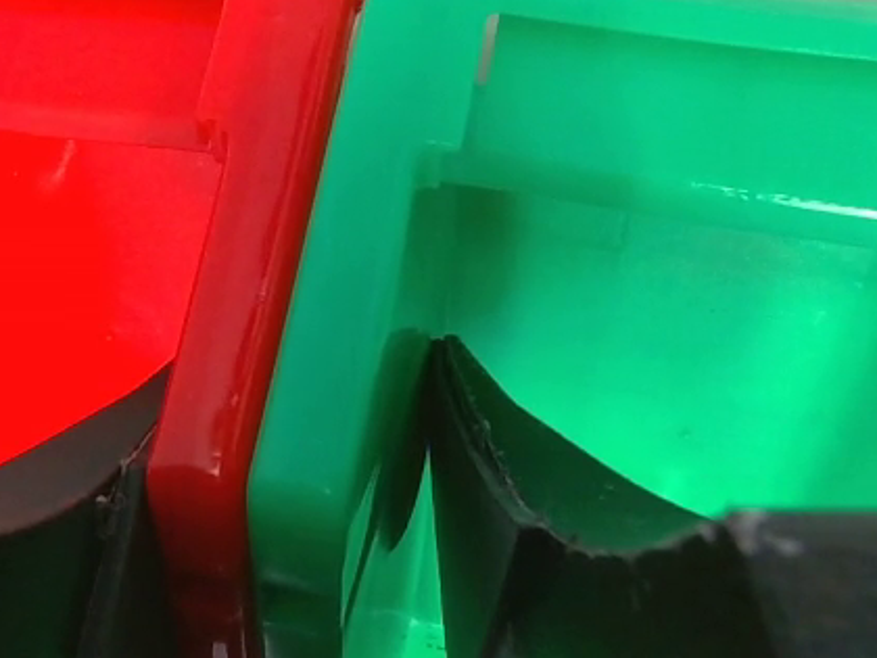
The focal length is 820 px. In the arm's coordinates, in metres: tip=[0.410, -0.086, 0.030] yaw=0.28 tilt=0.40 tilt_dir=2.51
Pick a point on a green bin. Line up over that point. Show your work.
Green bin: at (700, 326)
Going straight down, the gripper lands at: (349, 309)
Offset right in the picture ≈ 0.062 m
Offset up in the picture ≈ 0.008 m, ignoring height (the point only appears below the landing spot because of the viewpoint)
Picture right, in the arm's axes = (cos(yaw), sin(yaw)) = (cos(0.28), sin(0.28)) = (0.961, 0.276)
Picture up, in the arm's axes = (-sin(yaw), cos(yaw)) = (-0.276, 0.961)
Move = offset right * picture right + offset up * picture up = 0.062 * (0.961, 0.276) + 0.008 * (-0.276, 0.961) = (0.057, 0.025) m
Target = tip + move = (0.410, -0.086) + (0.057, 0.025) = (0.467, -0.061) m
Distance to move = sqrt(0.057^2 + 0.025^2) = 0.062 m
Already lined up (within 0.02 m)? 0.062 >= 0.02, so no
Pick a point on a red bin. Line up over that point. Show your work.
Red bin: at (13, 220)
Going straight down, the gripper lands at: (349, 309)
Offset right in the picture ≈ -0.072 m
Offset up in the picture ≈ 0.009 m
Picture right, in the arm's axes = (cos(yaw), sin(yaw)) = (cos(0.28), sin(0.28)) = (0.961, 0.276)
Picture up, in the arm's axes = (-sin(yaw), cos(yaw)) = (-0.276, 0.961)
Move = offset right * picture right + offset up * picture up = -0.072 * (0.961, 0.276) + 0.009 * (-0.276, 0.961) = (-0.072, -0.011) m
Target = tip + move = (0.410, -0.086) + (-0.072, -0.011) = (0.338, -0.097) m
Distance to move = sqrt((-0.072)^2 + (-0.011)^2) = 0.073 m
Already lined up (within 0.02 m)? 0.073 >= 0.02, so no
